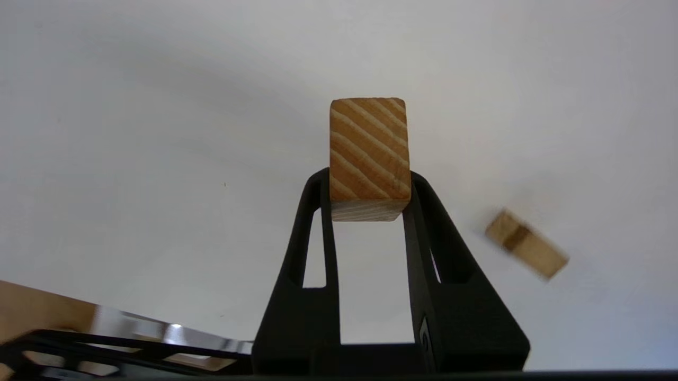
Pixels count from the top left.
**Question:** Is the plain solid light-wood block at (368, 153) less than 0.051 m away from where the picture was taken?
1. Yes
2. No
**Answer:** 2.

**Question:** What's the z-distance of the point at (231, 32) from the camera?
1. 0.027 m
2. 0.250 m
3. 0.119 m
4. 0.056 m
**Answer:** 2.

